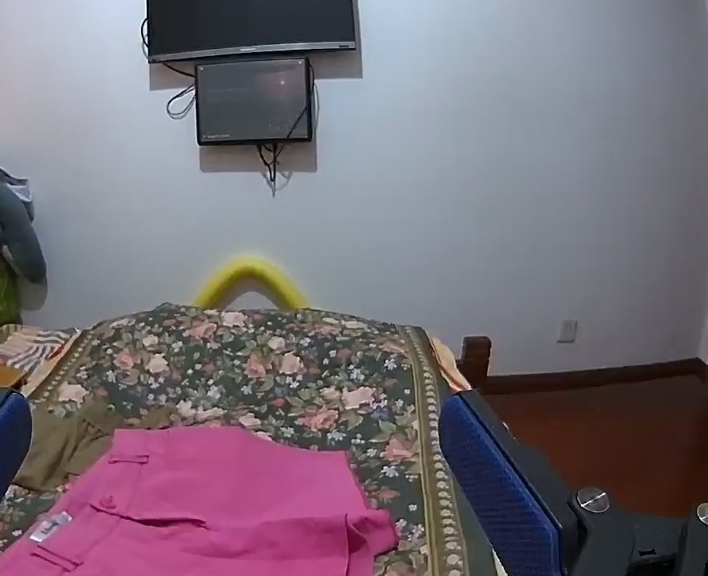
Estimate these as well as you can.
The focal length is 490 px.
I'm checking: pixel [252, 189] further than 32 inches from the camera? yes
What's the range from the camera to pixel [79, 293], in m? about 1.756 metres
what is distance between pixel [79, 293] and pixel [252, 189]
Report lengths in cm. about 84.5 centimetres
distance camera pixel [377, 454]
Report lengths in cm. about 65.4 centimetres
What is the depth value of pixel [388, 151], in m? about 1.677 metres
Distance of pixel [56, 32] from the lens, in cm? about 146.6 centimetres
